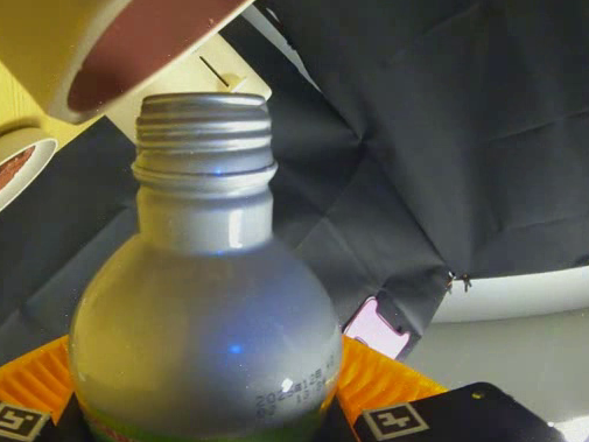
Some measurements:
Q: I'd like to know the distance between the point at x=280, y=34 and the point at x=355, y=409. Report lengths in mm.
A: 931 mm.
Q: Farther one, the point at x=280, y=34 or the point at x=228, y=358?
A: The point at x=280, y=34.
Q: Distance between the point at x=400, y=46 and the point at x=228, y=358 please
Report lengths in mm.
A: 880 mm.
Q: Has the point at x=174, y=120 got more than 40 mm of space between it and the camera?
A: Yes.
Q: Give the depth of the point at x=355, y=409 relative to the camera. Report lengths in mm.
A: 88 mm.
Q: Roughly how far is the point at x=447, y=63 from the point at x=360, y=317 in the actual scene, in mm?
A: 777 mm.
